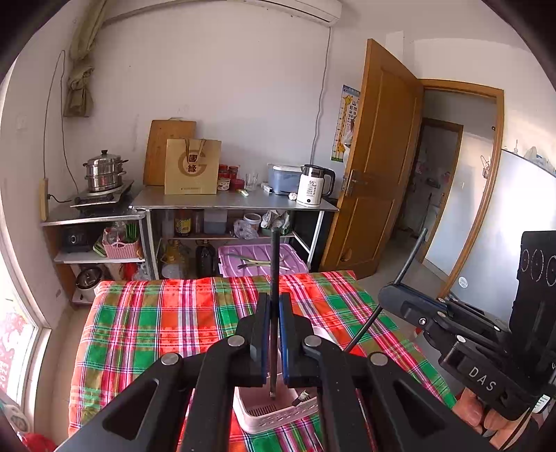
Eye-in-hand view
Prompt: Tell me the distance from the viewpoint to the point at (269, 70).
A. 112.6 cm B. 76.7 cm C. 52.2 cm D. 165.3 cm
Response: A

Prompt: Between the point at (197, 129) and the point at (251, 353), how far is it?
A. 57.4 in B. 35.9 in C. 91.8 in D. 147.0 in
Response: A

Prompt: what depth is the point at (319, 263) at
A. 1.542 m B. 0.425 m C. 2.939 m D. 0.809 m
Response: A

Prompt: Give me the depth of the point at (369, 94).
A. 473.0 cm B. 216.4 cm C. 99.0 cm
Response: C

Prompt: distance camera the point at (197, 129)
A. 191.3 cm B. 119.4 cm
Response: B

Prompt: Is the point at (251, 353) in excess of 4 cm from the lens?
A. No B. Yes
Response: B

